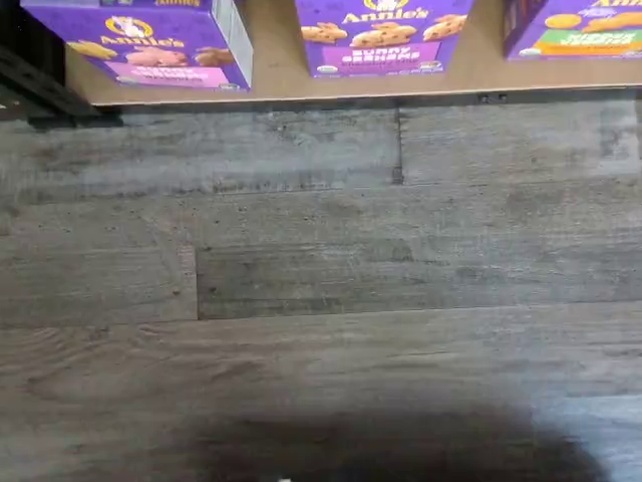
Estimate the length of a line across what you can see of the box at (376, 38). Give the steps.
Physical size ≈ 13.6 cm
Edge pixels: (303, 38), (457, 38)
Size in the image = 457 - 303 = 154 px
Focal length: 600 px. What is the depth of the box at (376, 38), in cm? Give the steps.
Depth = focal length · physical size / size in the image = 600 · 13.6 / 154 = 53.0 cm
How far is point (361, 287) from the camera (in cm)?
68.1
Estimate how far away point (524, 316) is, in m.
0.671
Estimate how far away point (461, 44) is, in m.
0.625
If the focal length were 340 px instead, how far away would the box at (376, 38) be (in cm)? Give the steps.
Depth = focal length · physical size / size in the image = 340 · 13.6 / 154 = 30.0 cm
